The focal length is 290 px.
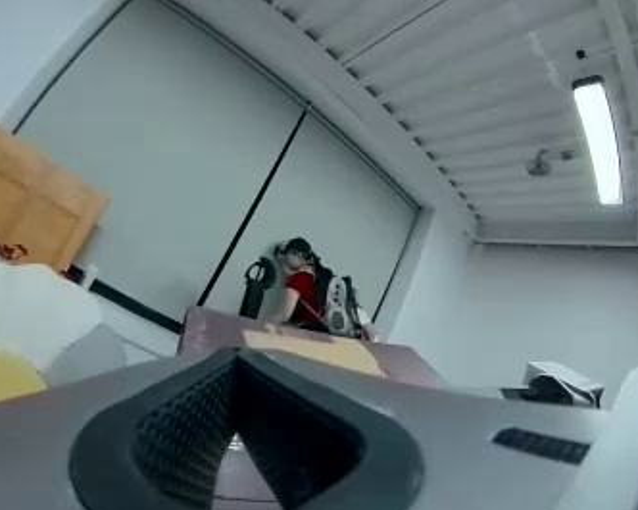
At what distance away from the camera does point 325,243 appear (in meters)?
2.422

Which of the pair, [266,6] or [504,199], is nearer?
[266,6]

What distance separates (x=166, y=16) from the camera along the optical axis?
4.777 feet

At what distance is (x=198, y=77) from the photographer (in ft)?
5.469

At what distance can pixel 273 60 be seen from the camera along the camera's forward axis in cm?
188.2

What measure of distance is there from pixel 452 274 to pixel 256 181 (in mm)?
2488

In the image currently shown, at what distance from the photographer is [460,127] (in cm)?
227.8

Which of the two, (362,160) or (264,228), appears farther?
(362,160)

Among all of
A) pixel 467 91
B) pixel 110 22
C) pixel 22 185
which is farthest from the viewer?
pixel 467 91

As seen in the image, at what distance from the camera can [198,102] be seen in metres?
1.690

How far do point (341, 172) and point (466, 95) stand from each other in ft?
3.784

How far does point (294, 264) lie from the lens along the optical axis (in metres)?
2.046

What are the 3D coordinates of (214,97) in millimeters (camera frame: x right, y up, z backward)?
(-698, 1118, -1752)

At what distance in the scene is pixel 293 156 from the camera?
2175 mm

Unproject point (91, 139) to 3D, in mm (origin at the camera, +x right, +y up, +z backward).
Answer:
(-1353, 686, -1294)

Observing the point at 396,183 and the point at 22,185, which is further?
the point at 396,183

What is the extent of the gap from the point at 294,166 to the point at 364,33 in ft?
3.621

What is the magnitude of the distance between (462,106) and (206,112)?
192.7 centimetres

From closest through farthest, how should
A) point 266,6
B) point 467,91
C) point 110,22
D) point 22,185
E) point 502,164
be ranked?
point 22,185 < point 110,22 < point 266,6 < point 467,91 < point 502,164

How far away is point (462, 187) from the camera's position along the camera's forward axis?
10.021ft

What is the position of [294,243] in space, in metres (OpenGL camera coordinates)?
(-0.169, 0.081, -2.099)

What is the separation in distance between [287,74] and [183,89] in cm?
83.1

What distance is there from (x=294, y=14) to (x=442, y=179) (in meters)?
2.140
